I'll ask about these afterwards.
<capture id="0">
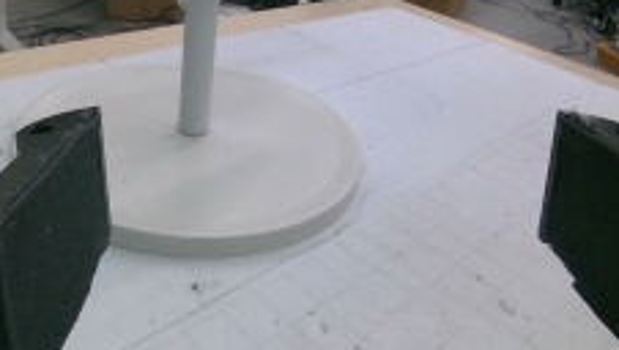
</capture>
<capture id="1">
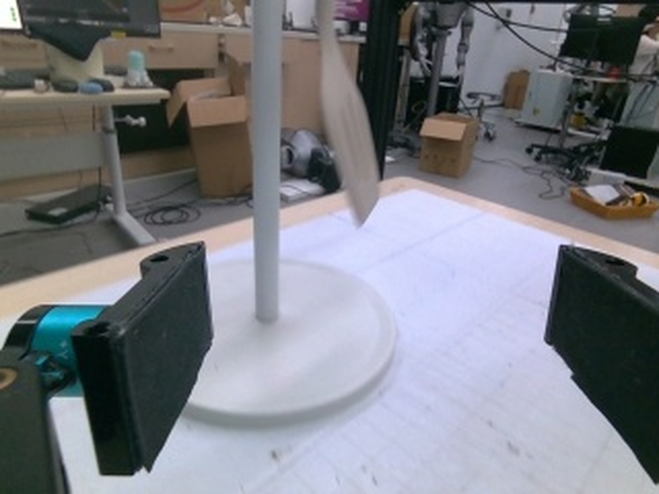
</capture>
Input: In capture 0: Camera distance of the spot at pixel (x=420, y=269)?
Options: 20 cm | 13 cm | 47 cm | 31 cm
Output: 31 cm
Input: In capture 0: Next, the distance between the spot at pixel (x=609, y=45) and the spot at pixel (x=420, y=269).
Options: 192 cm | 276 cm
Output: 276 cm
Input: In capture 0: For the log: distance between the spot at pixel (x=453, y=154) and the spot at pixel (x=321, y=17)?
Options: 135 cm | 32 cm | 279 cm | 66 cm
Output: 32 cm
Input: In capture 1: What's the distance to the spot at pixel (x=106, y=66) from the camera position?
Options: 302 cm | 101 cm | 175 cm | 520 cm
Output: 175 cm
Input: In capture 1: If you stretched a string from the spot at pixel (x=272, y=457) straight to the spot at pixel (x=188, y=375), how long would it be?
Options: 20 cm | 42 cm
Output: 20 cm
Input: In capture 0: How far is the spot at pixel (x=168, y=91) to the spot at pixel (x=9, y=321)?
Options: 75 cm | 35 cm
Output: 35 cm
